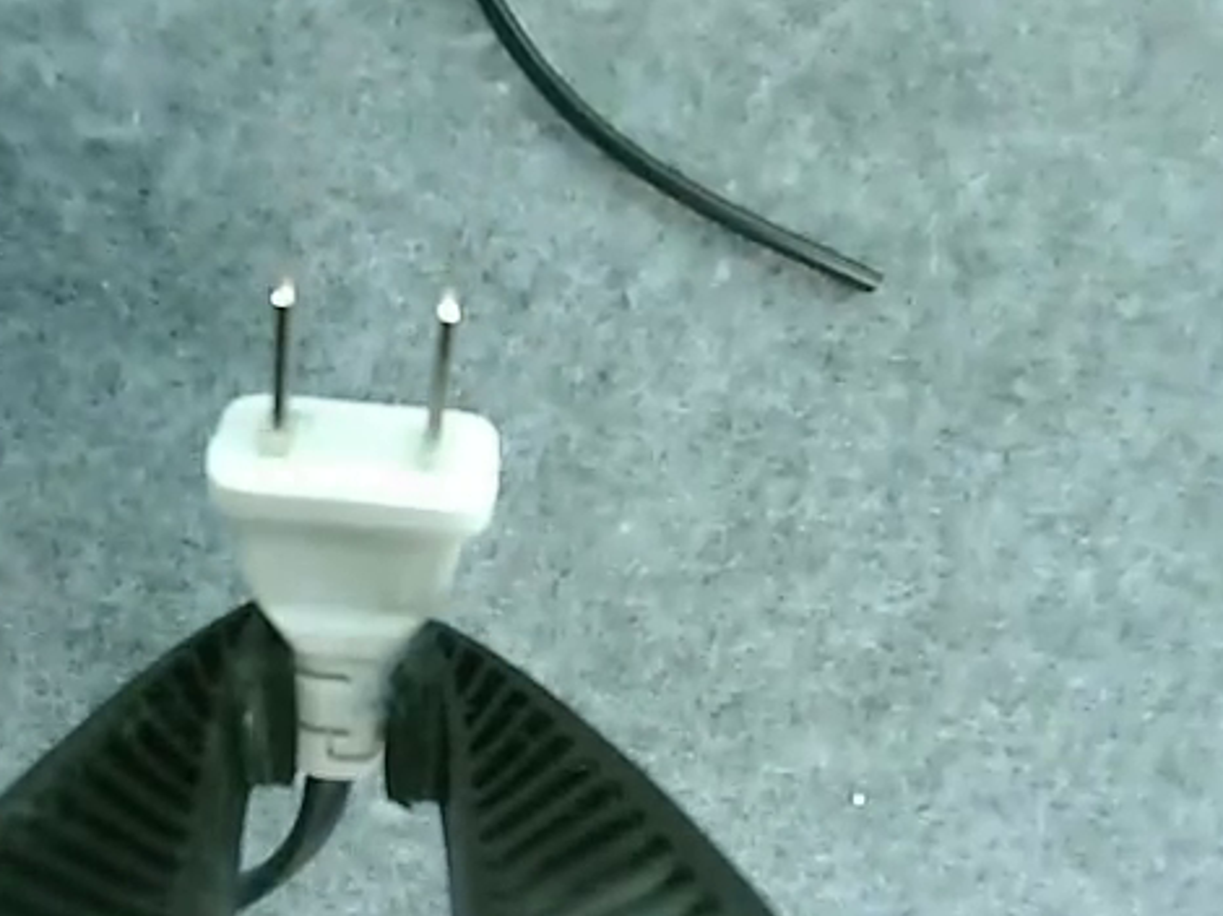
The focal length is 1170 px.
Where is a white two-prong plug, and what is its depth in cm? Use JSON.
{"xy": [352, 506], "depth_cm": 10.0}
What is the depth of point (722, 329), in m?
0.178
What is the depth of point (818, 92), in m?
0.177
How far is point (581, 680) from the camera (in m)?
0.181
